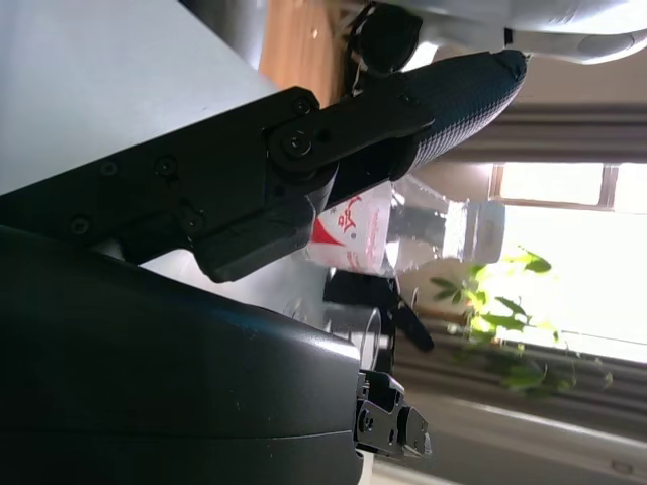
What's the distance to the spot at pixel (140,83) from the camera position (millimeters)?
195

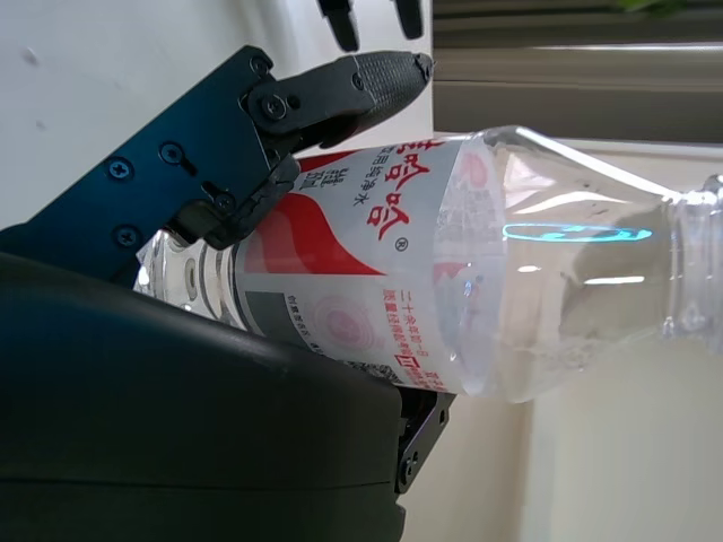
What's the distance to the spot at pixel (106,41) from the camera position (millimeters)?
227

